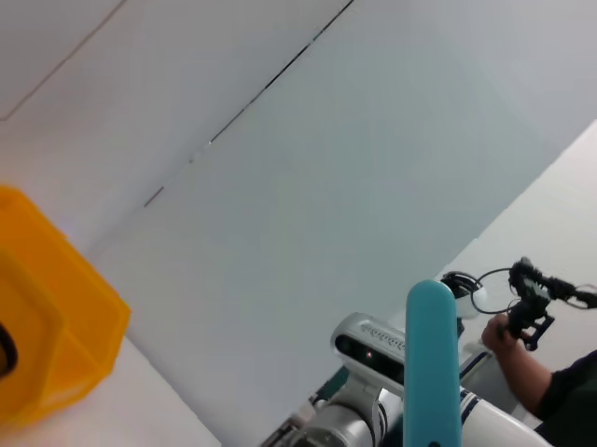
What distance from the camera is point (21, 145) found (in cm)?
56.4

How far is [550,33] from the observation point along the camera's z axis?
873 mm

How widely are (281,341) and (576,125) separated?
552mm

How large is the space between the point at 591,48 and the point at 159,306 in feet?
2.534

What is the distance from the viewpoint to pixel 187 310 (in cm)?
89.6

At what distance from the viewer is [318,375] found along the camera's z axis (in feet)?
2.852

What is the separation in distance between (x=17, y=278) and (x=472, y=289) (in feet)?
6.281

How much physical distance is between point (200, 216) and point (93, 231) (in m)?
0.161

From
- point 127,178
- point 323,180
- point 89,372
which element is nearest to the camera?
point 89,372

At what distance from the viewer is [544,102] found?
86.5cm

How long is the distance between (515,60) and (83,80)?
63.9 cm

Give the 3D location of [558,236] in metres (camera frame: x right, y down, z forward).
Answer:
(1.111, 0.043, 2.391)

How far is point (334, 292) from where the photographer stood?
877 millimetres

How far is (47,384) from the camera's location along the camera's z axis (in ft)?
1.491

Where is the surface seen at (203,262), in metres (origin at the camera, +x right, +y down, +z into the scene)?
(-0.139, 0.058, 0.901)

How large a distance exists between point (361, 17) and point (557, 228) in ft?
5.979

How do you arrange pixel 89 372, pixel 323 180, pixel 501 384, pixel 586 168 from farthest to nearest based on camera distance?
pixel 586 168
pixel 501 384
pixel 323 180
pixel 89 372

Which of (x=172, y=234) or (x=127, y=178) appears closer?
(x=127, y=178)

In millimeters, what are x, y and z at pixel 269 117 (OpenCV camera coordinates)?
(-36, -174, 913)

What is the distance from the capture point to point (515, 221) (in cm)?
242.6

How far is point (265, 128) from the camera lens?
0.913 meters

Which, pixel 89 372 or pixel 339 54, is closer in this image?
pixel 89 372
